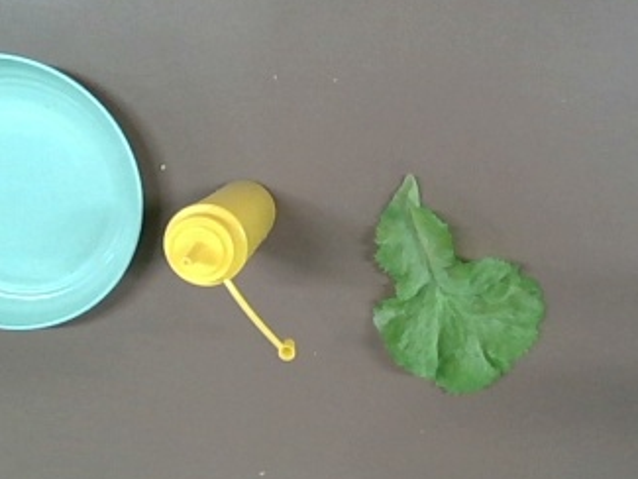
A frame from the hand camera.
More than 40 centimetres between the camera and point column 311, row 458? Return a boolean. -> True
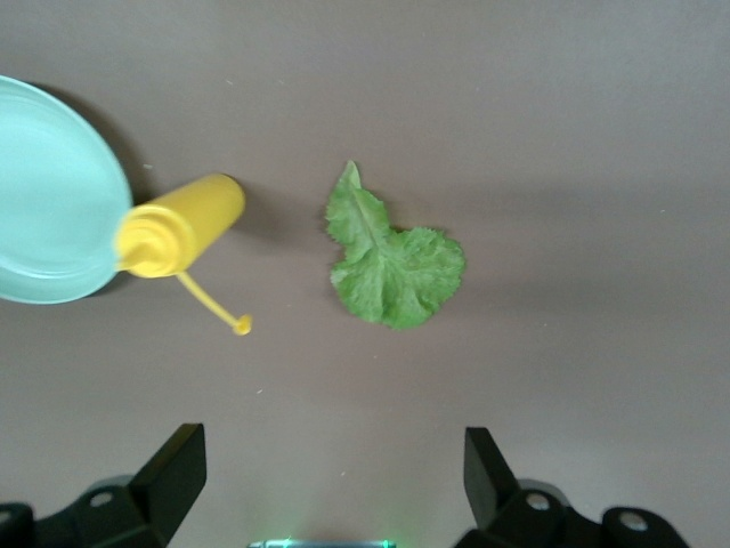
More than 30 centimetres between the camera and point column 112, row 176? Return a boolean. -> True
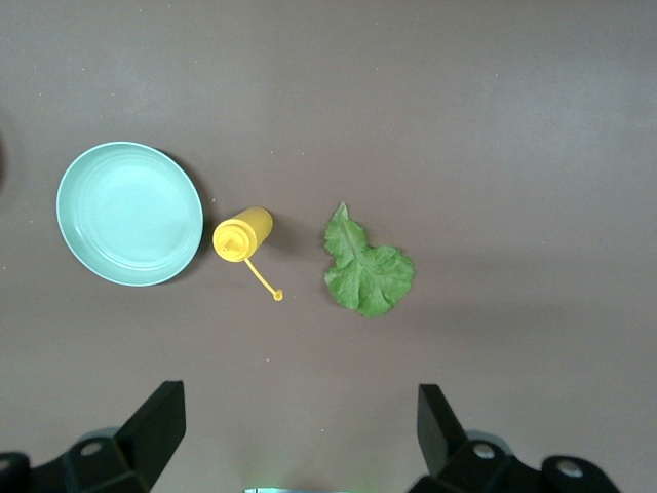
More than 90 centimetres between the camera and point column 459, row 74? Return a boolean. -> False
